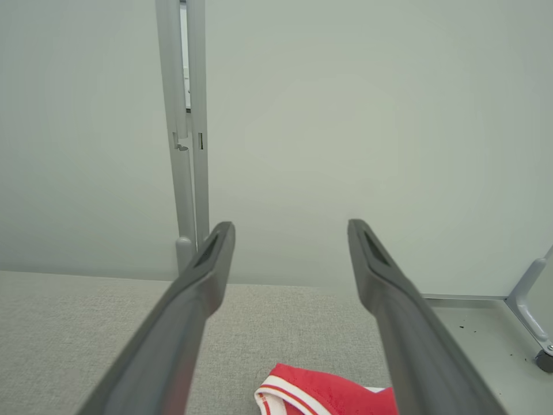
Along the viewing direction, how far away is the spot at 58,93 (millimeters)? 425
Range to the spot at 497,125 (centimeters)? 48.7
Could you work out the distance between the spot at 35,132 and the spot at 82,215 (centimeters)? 16.0
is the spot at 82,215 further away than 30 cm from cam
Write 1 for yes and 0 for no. 1
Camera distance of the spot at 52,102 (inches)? 17.0
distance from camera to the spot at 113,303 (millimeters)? 368
